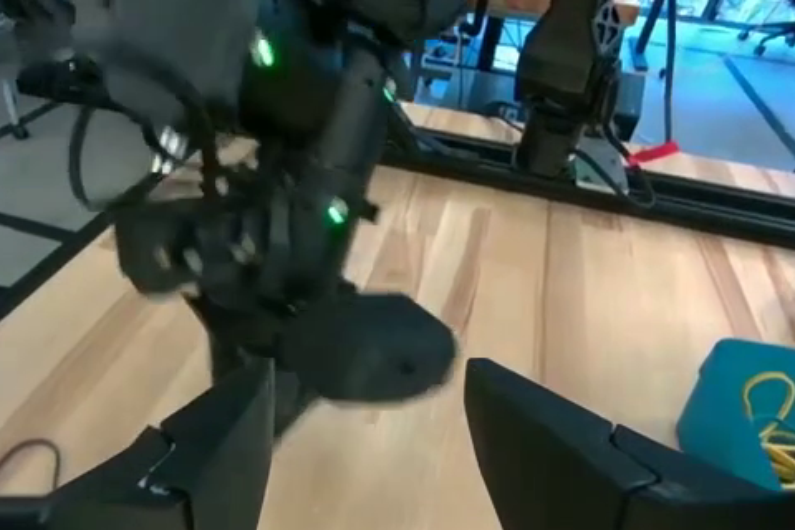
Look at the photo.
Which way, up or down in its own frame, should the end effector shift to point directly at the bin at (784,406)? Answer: Down
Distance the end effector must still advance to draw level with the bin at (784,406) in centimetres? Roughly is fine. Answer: 18 centimeters
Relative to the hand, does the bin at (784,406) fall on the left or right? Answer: Right
